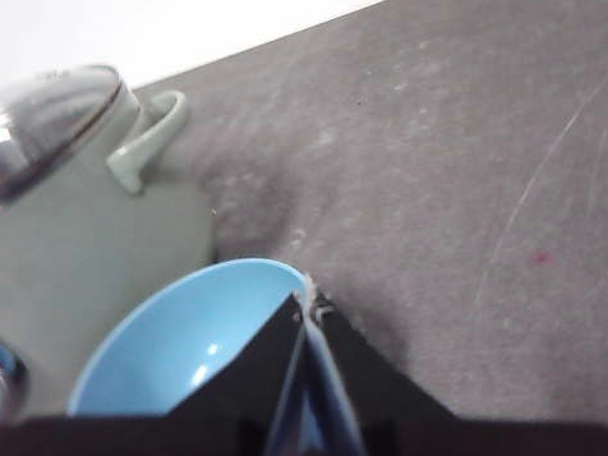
camera range to point column 240, row 239: 42.3 centimetres
camera range to point column 588, row 188: 31.4 centimetres
camera range to point column 322, row 357: 10.1 centimetres
camera range to point column 448, row 21: 58.4 centimetres
camera range to point column 203, row 313: 30.6 centimetres
camera range to point column 120, row 263: 30.4 centimetres
